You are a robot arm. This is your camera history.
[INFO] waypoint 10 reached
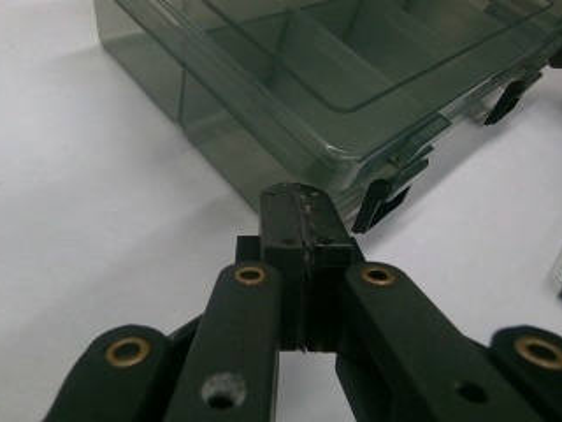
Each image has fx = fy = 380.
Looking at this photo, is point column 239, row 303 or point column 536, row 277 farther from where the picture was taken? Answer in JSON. {"estimate": "point column 536, row 277"}
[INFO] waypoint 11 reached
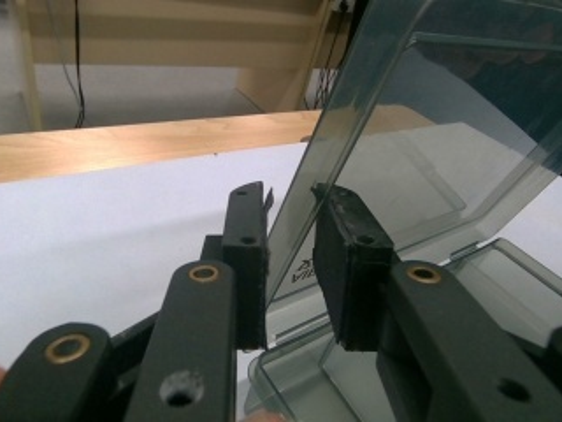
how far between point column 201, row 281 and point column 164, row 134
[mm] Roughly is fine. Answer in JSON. {"estimate_mm": 340}
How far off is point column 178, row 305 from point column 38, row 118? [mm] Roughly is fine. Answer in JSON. {"estimate_mm": 1608}
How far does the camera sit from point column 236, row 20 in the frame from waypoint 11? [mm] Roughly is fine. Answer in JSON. {"estimate_mm": 1459}
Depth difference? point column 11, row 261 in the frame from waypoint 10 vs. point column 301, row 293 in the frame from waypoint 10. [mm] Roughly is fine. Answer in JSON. {"estimate_mm": 26}
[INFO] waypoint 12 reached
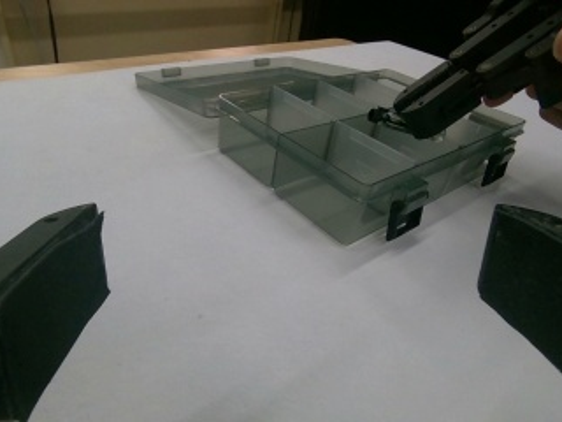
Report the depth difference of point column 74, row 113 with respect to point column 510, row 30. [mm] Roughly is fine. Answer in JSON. {"estimate_mm": 73}
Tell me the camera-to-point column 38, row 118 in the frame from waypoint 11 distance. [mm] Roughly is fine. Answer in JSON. {"estimate_mm": 1347}
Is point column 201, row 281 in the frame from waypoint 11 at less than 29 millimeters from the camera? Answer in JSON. {"estimate": false}
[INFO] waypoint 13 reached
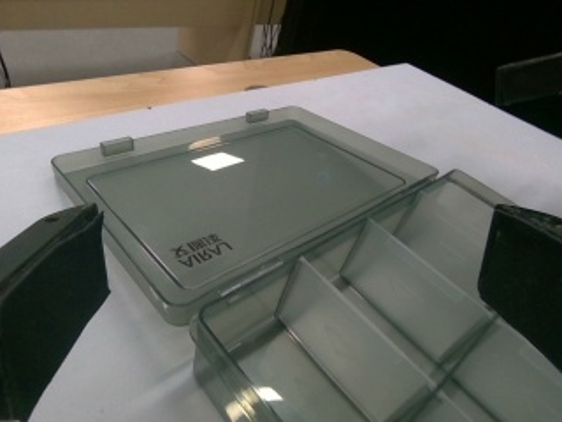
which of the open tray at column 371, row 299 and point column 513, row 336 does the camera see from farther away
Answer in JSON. {"estimate": "open tray at column 371, row 299"}
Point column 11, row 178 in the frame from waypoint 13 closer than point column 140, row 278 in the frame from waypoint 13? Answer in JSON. {"estimate": false}
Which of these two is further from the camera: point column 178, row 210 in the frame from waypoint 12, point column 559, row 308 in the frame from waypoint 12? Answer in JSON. {"estimate": "point column 178, row 210 in the frame from waypoint 12"}
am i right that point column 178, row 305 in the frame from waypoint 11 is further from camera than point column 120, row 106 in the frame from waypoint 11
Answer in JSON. {"estimate": false}
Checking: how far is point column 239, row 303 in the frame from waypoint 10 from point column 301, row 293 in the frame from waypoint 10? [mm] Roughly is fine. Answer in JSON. {"estimate_mm": 17}
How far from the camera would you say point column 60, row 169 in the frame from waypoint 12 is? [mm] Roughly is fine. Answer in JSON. {"estimate_mm": 232}
